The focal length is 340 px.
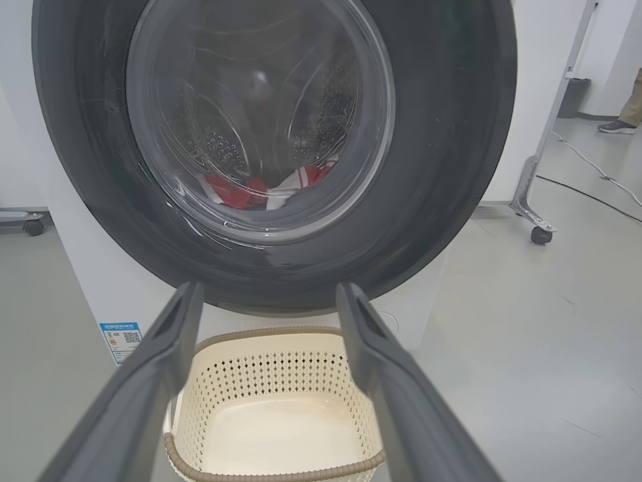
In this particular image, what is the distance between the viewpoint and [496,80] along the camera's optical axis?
0.301m

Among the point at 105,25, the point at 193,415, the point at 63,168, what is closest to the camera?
the point at 105,25

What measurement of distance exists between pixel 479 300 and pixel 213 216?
2.270ft

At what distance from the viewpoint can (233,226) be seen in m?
0.460

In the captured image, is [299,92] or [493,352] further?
[493,352]

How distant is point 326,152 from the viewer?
1.564 feet

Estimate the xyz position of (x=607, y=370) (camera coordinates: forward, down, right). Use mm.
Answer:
(694, 251, 553)

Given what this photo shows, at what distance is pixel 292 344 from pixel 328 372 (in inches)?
3.30

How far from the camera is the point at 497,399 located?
2.022 feet

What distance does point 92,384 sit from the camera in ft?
1.836

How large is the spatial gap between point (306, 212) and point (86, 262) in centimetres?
33.7

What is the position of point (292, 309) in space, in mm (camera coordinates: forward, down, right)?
(418, 86, -36)

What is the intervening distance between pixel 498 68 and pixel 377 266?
0.704ft

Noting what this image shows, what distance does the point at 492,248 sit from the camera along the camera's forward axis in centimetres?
109.9

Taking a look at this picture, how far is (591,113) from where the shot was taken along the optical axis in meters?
2.888

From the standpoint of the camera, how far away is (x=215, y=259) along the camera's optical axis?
432 millimetres

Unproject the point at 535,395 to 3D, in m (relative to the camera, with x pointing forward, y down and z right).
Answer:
(0.630, 0.276, 0.381)

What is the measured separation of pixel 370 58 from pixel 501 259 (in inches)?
32.73

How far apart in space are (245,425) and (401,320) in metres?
0.316

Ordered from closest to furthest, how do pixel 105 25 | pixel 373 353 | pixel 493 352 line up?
pixel 373 353 → pixel 105 25 → pixel 493 352

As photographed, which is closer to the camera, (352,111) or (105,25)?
(105,25)

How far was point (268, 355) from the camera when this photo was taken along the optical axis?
53.9cm

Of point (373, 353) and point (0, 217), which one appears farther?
point (0, 217)
